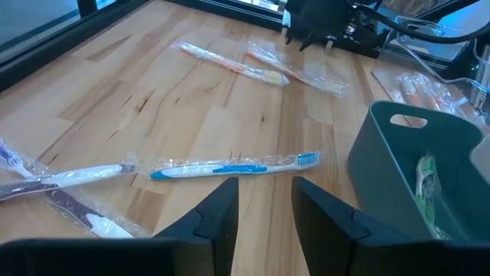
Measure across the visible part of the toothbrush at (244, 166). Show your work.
True size ~ 18.6 cm
Edges: (150, 177), (319, 159)
Size in pixels = sqrt((319 - 150)**2 + (177 - 159)**2) = 170 px
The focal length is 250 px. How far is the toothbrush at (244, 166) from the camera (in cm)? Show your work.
Distance from the camera = focal length * true size / size in pixels = 250 * 18.6 / 170 = 27.4 cm
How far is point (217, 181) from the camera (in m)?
0.257
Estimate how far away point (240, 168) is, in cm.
26.7
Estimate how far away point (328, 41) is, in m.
0.556
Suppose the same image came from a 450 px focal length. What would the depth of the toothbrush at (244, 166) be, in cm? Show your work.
Distance from the camera = focal length * true size / size in pixels = 450 * 18.6 / 170 = 49.2 cm
